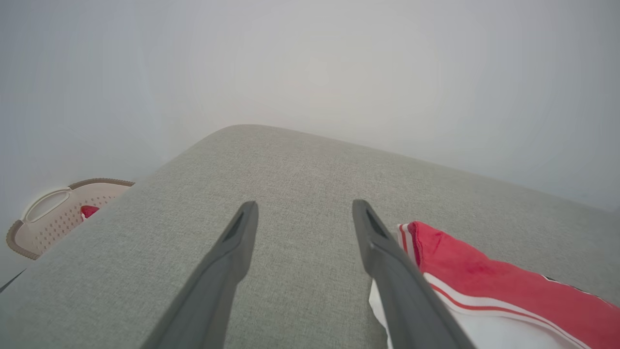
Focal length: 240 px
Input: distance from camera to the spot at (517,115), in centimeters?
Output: 52.1 cm
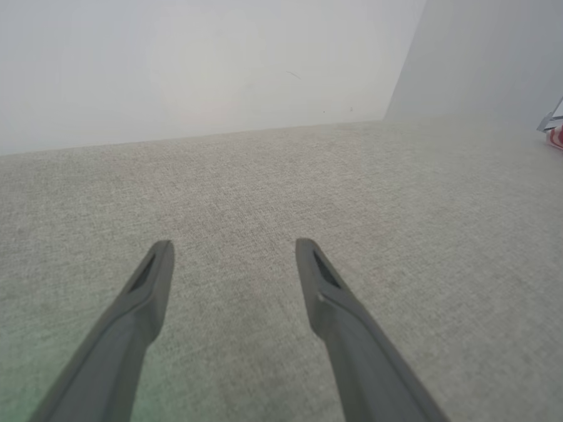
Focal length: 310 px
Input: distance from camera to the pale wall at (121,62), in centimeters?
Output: 33.6 cm
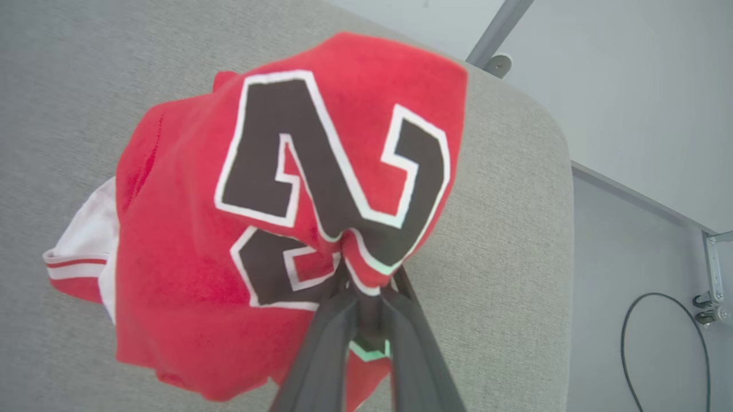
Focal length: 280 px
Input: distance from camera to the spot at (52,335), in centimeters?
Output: 16.3 cm
